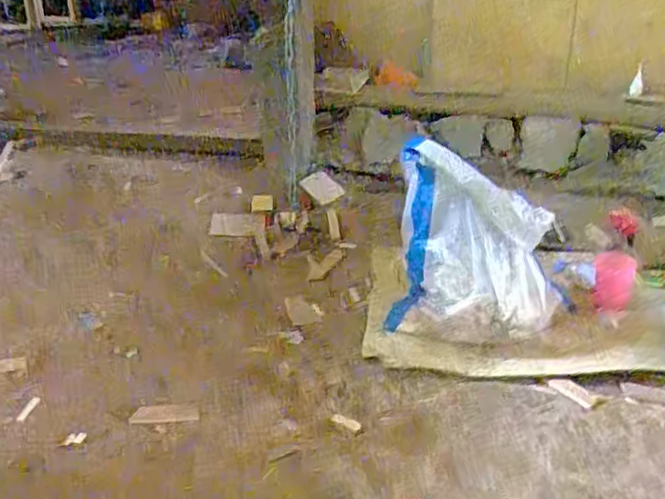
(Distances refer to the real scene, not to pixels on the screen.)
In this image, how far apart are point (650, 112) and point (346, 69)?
2.678ft

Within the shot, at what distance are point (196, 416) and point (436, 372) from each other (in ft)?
1.391

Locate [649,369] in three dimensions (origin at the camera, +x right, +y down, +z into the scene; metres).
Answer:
(0.551, 0.209, 1.111)

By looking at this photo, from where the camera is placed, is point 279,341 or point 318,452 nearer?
point 318,452

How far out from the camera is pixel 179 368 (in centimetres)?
126.1

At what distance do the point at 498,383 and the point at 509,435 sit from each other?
0.397 feet

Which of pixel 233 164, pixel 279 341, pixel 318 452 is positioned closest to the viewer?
pixel 318 452

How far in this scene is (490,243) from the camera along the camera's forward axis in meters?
1.133

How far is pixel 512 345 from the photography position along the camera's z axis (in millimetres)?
1160

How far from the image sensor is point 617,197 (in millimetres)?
1644

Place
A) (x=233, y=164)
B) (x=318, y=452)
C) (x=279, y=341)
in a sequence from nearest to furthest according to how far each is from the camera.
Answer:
(x=318, y=452) < (x=279, y=341) < (x=233, y=164)

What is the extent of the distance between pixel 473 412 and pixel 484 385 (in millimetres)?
71

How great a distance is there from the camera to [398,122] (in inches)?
71.34

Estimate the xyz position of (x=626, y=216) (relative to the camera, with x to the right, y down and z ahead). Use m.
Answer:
(0.729, -0.083, 1.587)

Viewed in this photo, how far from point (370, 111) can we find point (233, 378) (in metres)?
0.883

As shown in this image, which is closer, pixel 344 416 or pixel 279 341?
pixel 344 416

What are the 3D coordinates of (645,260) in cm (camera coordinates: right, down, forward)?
(73.3, 2.7, 149.8)

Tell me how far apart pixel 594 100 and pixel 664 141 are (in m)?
0.215

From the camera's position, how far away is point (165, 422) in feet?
3.575

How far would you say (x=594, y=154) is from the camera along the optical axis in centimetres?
170.7

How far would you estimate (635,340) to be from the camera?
116.0 cm

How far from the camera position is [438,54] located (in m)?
1.714

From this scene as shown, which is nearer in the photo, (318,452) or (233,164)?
(318,452)
